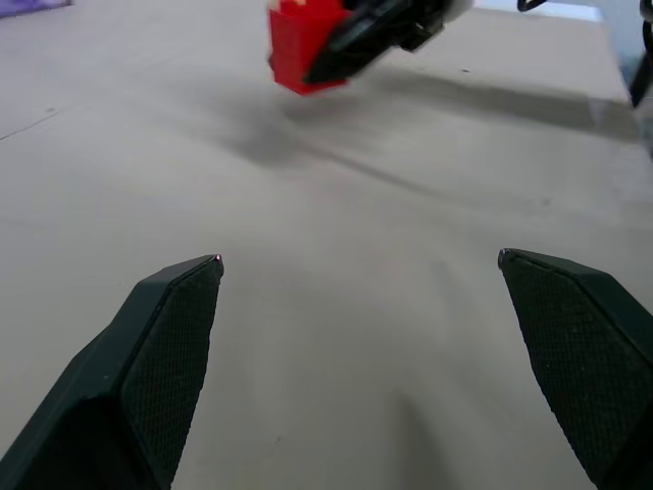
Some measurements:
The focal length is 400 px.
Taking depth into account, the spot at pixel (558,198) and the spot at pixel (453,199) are 61 mm apart.
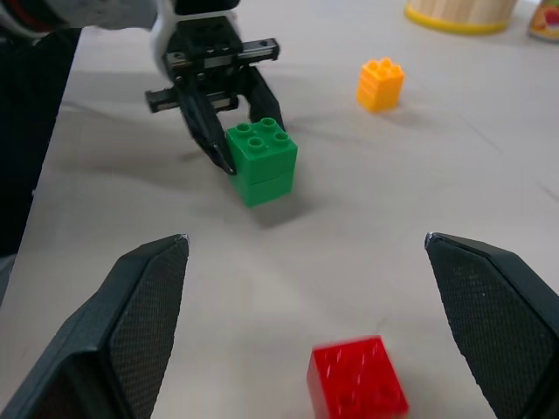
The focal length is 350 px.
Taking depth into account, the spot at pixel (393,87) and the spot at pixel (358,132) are 65 mm apart.
